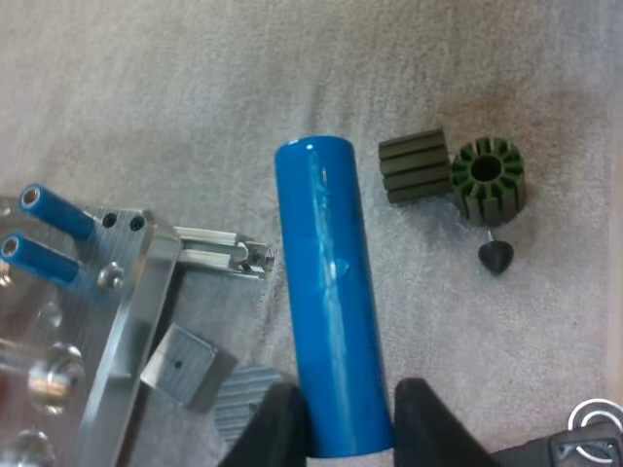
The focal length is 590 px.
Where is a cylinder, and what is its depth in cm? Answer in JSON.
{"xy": [331, 303], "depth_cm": 10.1}
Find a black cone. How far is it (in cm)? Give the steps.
Location: (496, 255)
Edge pixels: (485, 243), (508, 266)
Span in pixels = sqrt((508 - 485)**2 + (266 - 243)**2) = 33 px
True span ~ 1.8 cm
Distance = focal length * true span / span in pixels = 590 * 1.8 / 33 = 32.2 cm
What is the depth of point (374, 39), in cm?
44.3
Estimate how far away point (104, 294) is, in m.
0.368
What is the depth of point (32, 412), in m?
0.356
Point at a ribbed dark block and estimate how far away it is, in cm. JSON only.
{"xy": [414, 165], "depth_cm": 35.9}
